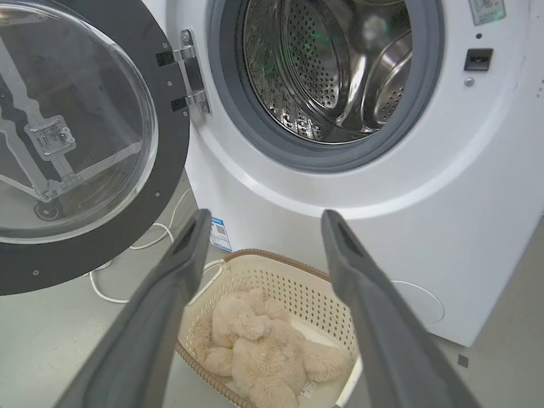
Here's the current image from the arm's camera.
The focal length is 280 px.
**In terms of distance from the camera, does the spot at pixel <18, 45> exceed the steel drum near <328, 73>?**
no

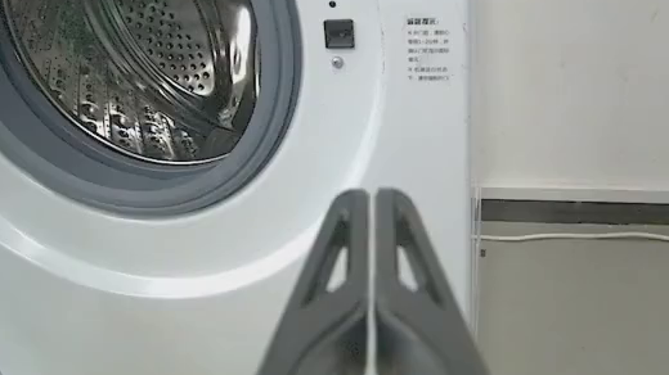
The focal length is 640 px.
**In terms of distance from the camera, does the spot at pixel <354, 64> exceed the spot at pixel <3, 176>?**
no

